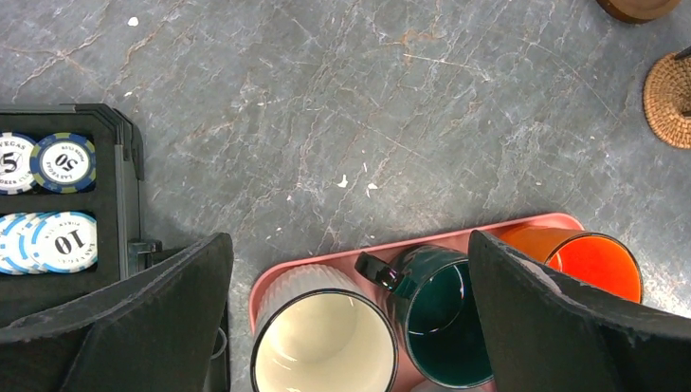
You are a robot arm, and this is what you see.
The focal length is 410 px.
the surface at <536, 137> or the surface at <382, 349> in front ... The surface at <382, 349>
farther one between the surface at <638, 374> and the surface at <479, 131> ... The surface at <479, 131>
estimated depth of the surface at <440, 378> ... 28 cm
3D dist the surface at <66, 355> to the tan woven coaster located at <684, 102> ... 52 cm
